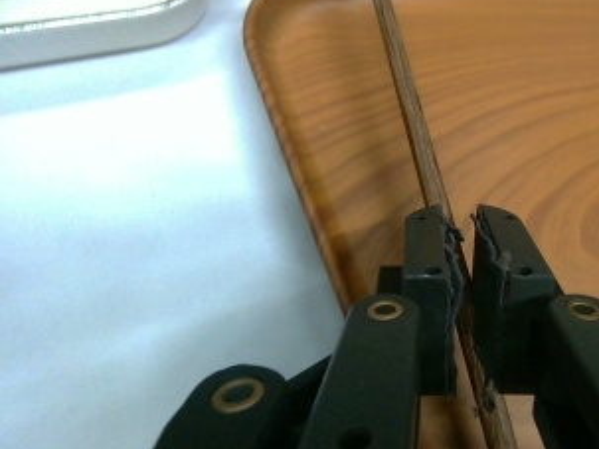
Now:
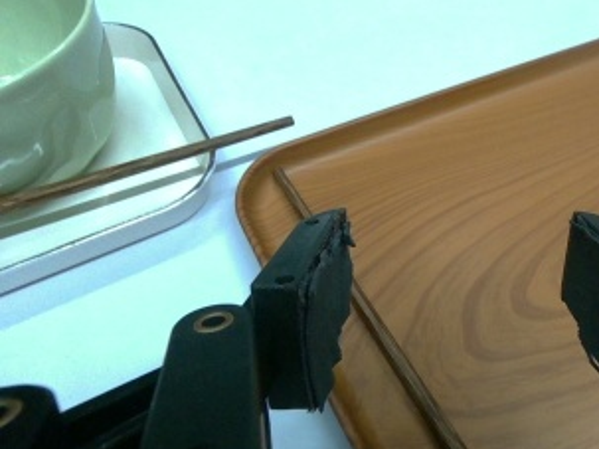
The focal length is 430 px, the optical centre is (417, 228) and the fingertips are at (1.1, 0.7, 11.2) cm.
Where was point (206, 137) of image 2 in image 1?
out of view
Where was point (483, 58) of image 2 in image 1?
out of view
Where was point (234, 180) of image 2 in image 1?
[242, 0]
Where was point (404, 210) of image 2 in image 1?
[464, 91]
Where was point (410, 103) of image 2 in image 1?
out of view
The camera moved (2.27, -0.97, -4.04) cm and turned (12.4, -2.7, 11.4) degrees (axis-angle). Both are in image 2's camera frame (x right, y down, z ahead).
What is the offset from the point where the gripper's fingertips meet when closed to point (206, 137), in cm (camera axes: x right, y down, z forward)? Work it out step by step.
Match in image 1: out of view, so can't triangulate
Estimated depth ≈ 19.6 cm
Right of the camera = (x - centre x) * depth / focal length = (206 - 417) * 19.6 / 430 = -9.6 cm
Down from the camera = (y - centre y) * depth / focal length = (137 - 228) * 19.6 / 430 = -4.1 cm
Offset = (right, down, depth) - fingertips = (-9.6, -4.1, 19.6) - (1.1, 0.7, 11.2) = (-10.7, -4.8, 8.4) cm
Would the fingertips close on that exact spot? no
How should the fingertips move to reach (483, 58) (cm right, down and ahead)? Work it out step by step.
Match in image 1: out of view, so can't triangulate
Estimated depth ≈ 27.9 cm
Right of the camera = (x - centre x) * depth / focal length = (483 - 417) * 27.9 / 430 = 4.3 cm
Down from the camera = (y - centre y) * depth / focal length = (58 - 228) * 27.9 / 430 = -11.0 cm
Offset = (right, down, depth) - fingertips = (4.3, -11.0, 27.9) - (1.1, 0.7, 11.2) = (3.2, -11.7, 16.7) cm
Would the fingertips close on that exact spot? no
